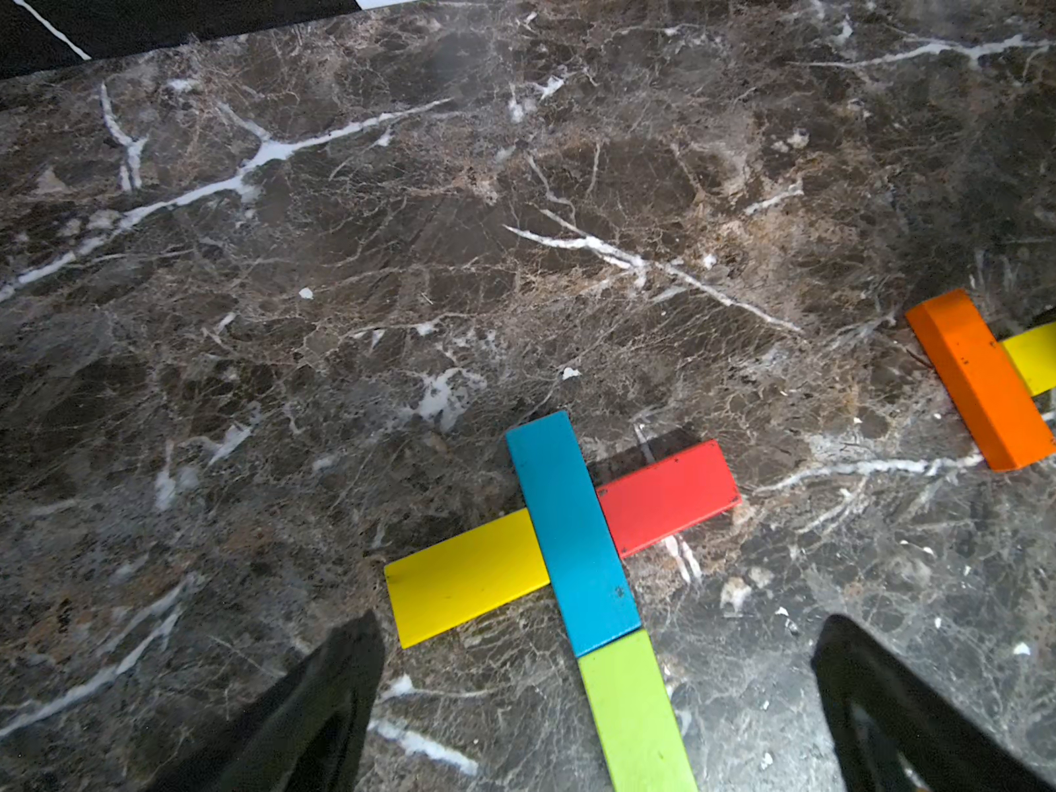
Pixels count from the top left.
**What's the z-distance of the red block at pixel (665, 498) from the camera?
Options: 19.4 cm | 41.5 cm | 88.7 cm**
19.4 cm

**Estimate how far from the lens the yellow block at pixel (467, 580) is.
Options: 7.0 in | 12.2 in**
7.0 in

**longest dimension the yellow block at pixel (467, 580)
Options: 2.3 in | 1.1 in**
2.3 in

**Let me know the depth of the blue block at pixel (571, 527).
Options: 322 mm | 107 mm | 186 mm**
186 mm

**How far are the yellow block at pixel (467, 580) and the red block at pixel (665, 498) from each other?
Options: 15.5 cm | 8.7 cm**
8.7 cm

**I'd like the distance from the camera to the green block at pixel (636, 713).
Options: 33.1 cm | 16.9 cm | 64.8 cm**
16.9 cm

